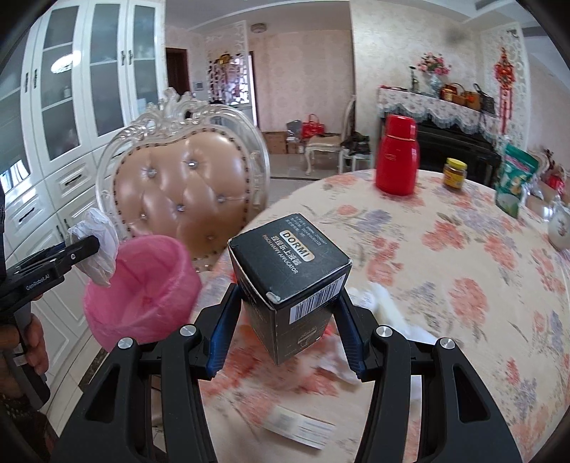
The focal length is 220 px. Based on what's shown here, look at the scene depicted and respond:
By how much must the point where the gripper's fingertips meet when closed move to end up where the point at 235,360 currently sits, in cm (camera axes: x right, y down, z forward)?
(-6.5, 12.0, 10.9)

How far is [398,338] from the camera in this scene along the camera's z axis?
0.068 meters

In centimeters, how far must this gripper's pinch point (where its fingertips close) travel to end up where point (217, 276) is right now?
26.5

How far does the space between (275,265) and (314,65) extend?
4139mm

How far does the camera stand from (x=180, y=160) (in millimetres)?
522

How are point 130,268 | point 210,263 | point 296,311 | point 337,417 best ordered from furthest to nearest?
1. point 210,263
2. point 130,268
3. point 337,417
4. point 296,311

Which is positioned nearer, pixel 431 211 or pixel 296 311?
pixel 296 311

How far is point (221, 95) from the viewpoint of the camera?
9.186 ft

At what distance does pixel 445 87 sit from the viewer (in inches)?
61.06

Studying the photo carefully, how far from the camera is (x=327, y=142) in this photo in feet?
8.581

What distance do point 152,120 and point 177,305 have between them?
535 mm

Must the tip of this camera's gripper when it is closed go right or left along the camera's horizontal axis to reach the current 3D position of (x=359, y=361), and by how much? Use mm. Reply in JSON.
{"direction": "right", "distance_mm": 25}

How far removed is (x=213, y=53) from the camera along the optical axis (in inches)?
93.33

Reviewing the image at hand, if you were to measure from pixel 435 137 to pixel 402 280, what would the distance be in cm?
221.2

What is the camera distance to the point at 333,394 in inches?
7.70

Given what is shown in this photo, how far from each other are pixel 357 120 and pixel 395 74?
2.639 feet

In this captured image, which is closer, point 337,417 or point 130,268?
point 337,417

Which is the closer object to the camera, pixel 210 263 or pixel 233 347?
pixel 233 347

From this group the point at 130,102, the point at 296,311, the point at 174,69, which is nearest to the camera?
the point at 296,311

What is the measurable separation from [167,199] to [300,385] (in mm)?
549

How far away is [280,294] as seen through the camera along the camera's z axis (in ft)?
0.234

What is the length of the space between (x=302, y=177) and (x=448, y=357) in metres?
2.960

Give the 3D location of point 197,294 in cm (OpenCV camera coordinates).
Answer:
(-14.8, 9.8, 33.4)

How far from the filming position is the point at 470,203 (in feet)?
1.791

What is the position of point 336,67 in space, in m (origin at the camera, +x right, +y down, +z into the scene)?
(0.845, -2.852, 2.869)

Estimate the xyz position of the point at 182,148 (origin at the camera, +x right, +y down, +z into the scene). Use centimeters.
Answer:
(-28.6, -23.8, 52.2)

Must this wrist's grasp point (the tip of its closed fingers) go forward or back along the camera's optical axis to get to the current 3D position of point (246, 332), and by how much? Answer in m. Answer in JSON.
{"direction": "forward", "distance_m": 0.143}
